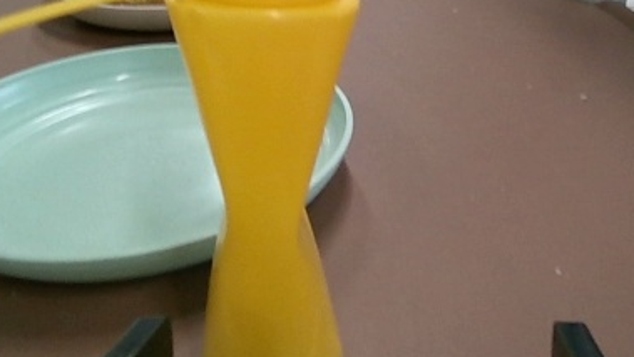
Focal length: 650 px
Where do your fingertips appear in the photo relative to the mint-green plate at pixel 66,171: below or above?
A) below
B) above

A

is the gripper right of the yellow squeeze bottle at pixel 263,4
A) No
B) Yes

B

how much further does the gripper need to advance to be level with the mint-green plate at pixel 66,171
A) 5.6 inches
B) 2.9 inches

A

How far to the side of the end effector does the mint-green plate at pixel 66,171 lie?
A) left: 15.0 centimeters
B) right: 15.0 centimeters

A

